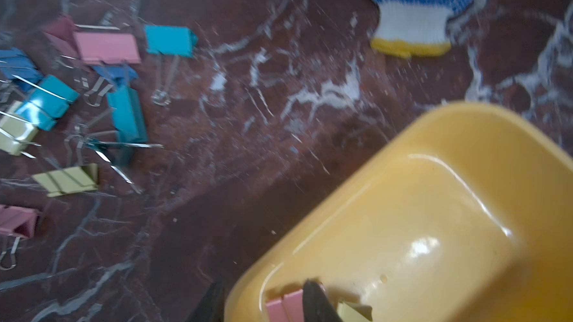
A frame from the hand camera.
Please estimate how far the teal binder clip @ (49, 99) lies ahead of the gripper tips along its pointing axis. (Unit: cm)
17.6 cm
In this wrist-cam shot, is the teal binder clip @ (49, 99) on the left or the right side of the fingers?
Left
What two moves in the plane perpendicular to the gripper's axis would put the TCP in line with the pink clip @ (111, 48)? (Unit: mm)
155 mm to the left; 92 mm up
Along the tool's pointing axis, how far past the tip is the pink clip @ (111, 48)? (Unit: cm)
19.1 cm
